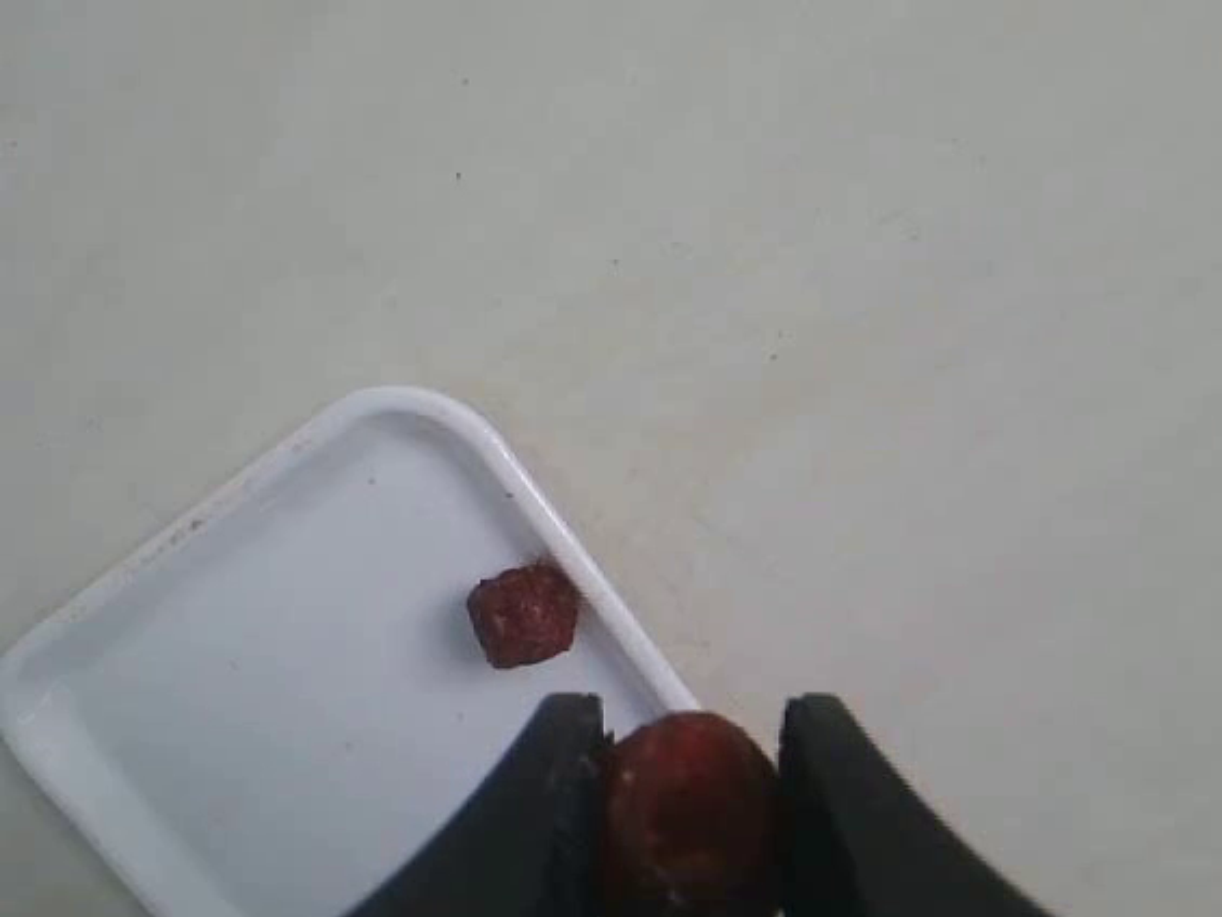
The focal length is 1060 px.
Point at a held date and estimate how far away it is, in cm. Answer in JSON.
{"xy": [686, 838], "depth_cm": 10.4}
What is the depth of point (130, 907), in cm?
35.0
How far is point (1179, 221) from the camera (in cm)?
22.4
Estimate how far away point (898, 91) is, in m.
0.227
